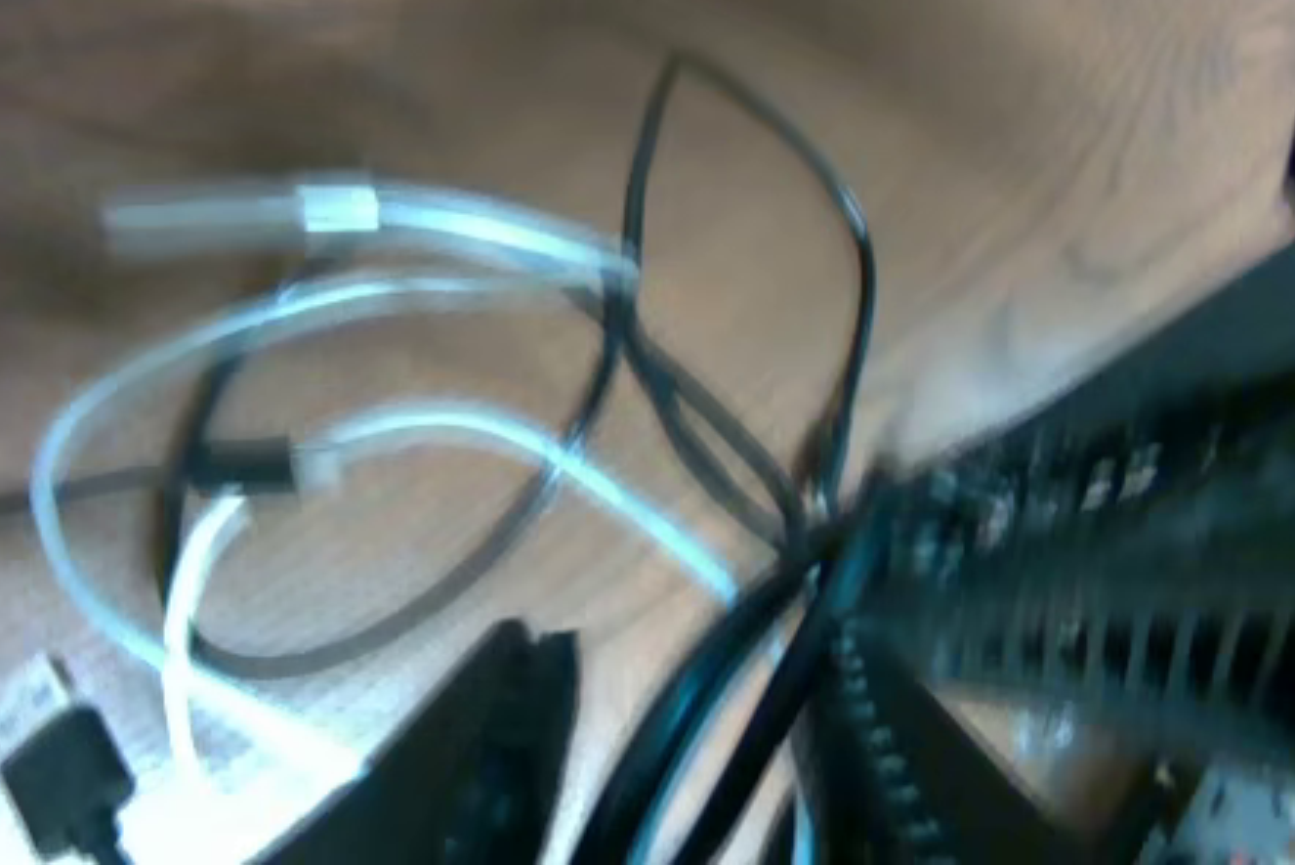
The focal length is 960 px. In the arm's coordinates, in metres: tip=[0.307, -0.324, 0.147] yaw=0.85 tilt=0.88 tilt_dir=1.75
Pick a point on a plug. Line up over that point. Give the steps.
Plug: at (65, 766)
Where the gripper would land: (277, 585)
Error right in the image ≈ -0.037 m
Error up in the image ≈ -0.035 m
Image right, in the arm's axes = (cos(yaw), sin(yaw)) = (cos(0.85), sin(0.85)) = (0.660, 0.751)
Image up, in the arm's axes = (-sin(yaw), cos(yaw)) = (-0.751, 0.660)
Move = error right * image right + error up * image up = -0.037 * (0.660, 0.751) + (-0.035) * (-0.751, 0.660) = (0.002, -0.051) m
New position = tip + move = (0.307, -0.324) + (0.002, -0.051) = (0.309, -0.375) m
Distance to move = sqrt(0.002^2 + (-0.051)^2) = 0.051 m
Lined up before the move (within 0.02 m)? 0.051 >= 0.02, so no
